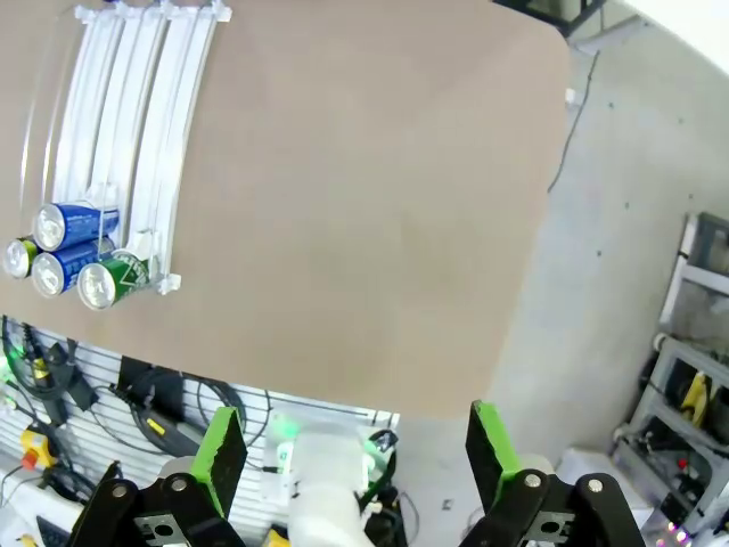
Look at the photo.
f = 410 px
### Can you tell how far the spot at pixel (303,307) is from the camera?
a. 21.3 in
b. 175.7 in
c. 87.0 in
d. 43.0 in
a

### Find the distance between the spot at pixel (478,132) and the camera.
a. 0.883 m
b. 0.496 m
b

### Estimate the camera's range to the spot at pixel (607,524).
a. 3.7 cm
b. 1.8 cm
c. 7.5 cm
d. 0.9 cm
c

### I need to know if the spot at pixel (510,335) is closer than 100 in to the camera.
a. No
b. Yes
b

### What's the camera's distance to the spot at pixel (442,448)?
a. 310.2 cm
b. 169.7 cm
b

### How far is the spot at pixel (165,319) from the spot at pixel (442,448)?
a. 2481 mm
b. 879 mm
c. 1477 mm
c

